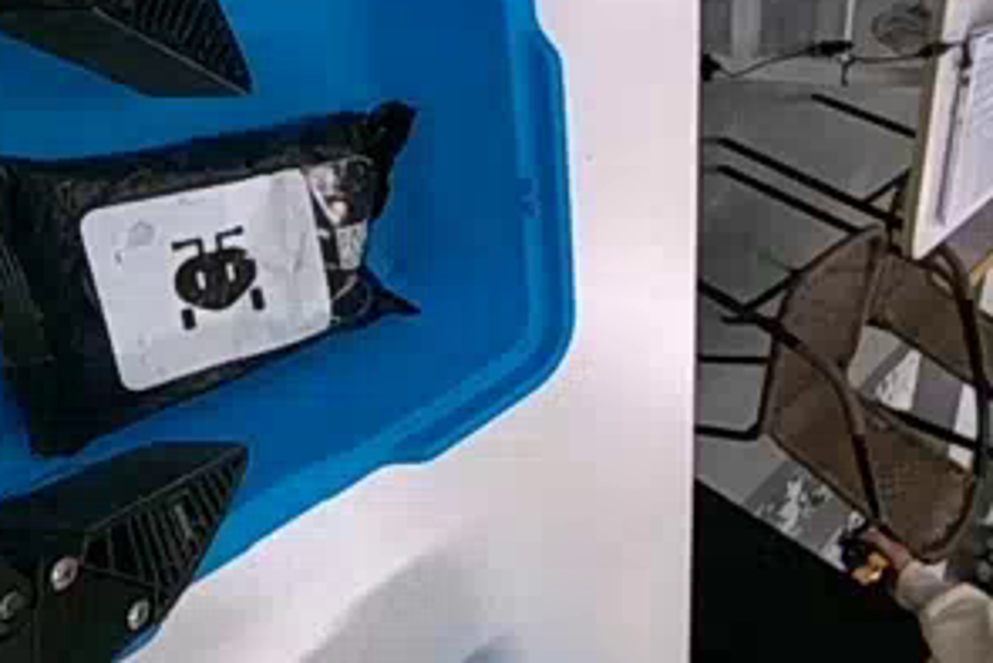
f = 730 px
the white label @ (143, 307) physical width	6.7 cm
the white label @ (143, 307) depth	20.6 cm
